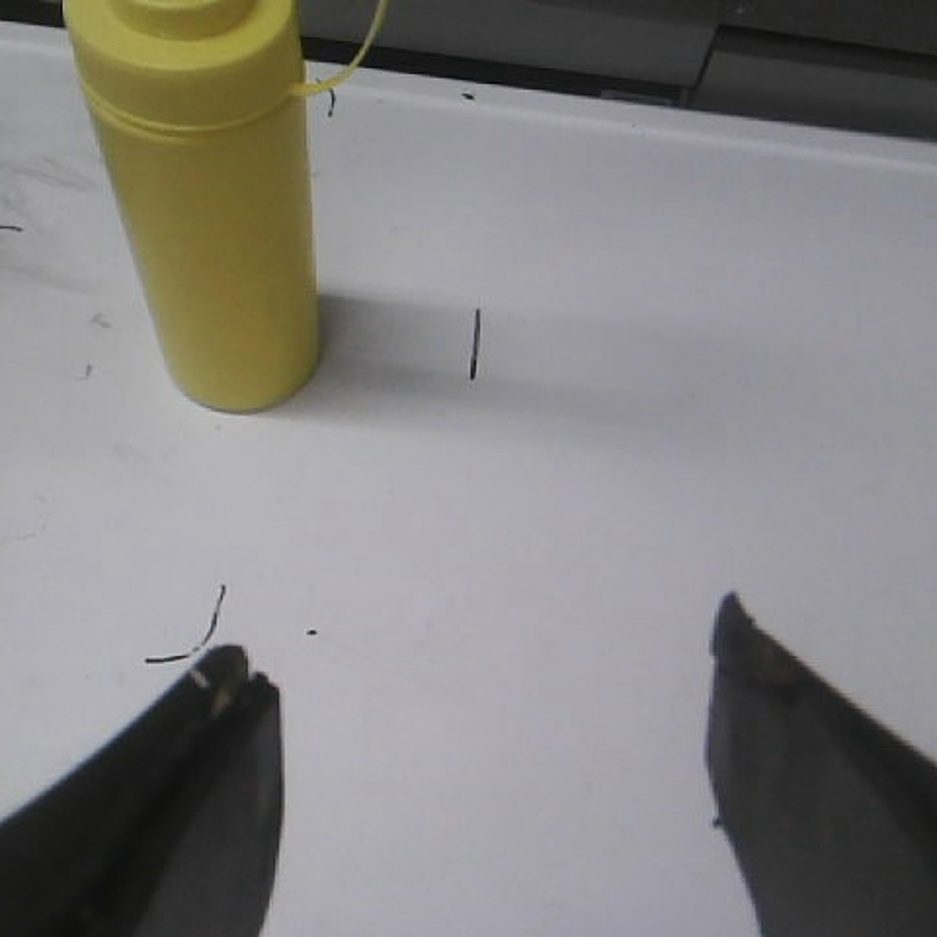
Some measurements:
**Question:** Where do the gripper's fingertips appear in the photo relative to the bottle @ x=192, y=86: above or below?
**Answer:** below

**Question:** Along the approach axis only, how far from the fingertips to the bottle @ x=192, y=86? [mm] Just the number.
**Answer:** 170

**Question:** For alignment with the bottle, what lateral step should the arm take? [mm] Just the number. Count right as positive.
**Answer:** -77

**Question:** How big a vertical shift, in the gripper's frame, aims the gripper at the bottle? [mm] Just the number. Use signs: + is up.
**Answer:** 70

